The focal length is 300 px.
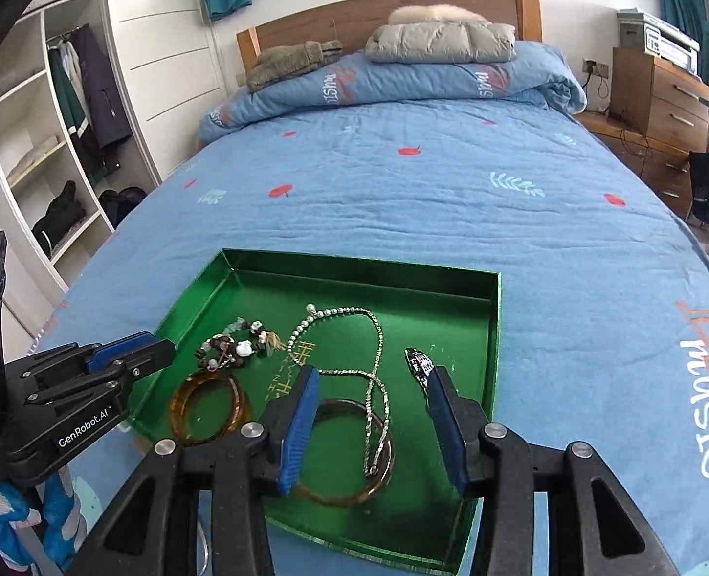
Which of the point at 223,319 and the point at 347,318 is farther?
the point at 223,319

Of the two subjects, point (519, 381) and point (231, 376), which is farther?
point (231, 376)

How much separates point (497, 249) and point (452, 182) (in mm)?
170

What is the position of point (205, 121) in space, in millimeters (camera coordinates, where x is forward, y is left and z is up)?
(1062, 664, 727)

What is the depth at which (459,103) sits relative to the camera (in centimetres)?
81.4

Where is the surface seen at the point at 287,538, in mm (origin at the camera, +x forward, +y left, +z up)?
(141, 46, -160)

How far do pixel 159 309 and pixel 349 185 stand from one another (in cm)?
33.8

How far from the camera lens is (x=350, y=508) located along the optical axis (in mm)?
153

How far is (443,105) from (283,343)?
911 mm

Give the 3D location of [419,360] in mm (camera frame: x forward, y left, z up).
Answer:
(214, -48, -53)

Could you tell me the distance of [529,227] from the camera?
32.2 cm

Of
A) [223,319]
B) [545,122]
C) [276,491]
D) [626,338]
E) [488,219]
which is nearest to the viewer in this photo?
[276,491]

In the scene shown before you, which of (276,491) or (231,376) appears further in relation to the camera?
(231,376)

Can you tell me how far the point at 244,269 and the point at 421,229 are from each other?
0.21m

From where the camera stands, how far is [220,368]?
235 mm

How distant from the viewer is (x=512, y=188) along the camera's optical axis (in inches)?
15.51

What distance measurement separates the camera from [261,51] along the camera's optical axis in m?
1.24

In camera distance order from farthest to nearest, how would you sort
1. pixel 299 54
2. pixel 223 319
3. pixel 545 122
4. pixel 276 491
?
pixel 299 54
pixel 545 122
pixel 223 319
pixel 276 491

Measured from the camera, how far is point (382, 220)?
1.247 ft

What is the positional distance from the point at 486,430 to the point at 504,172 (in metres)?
0.48

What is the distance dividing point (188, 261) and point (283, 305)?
0.21 meters

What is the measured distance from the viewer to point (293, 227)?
1.311 ft

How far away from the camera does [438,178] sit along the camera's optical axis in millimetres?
441
